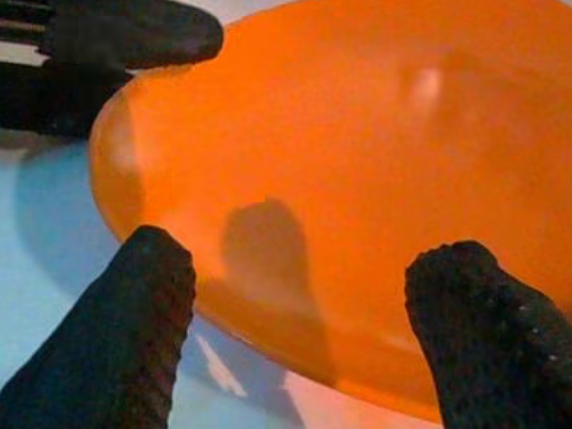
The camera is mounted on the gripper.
### Depth to the spot at pixel 51,105, please.
About 19.8 cm from the camera.

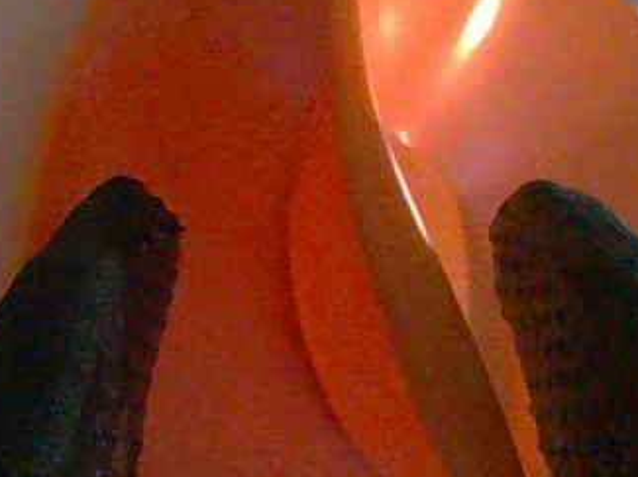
### Depth to the spot at pixel 456,42, please.
About 20.1 cm from the camera.

